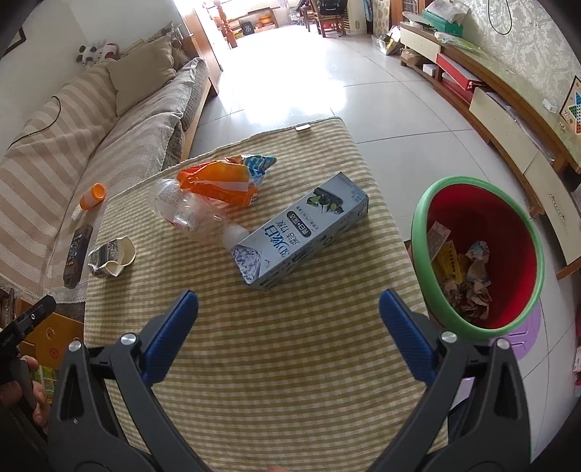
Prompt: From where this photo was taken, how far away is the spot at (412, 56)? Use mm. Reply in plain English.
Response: In camera coordinates, the spot at (412, 56) has a depth of 1077 millimeters.

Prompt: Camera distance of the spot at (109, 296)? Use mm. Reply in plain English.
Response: Measured from the camera, the spot at (109, 296) is 276 millimeters away.

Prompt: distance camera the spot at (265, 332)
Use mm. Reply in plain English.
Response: As far as I can tell, the spot at (265, 332) is 213 millimeters from the camera.

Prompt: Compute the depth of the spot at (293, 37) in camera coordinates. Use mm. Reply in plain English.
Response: The spot at (293, 37) is at a depth of 2160 millimeters.

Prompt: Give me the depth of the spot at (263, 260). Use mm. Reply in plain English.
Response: Relative to the camera, the spot at (263, 260) sits at a depth of 214 millimeters.

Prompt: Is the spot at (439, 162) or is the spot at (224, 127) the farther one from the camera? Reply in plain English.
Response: Between the spot at (439, 162) and the spot at (224, 127), the greater distance from the camera belongs to the spot at (224, 127).

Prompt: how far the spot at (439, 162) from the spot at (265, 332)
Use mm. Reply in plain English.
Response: The distance from the spot at (439, 162) to the spot at (265, 332) is 986 millimeters.

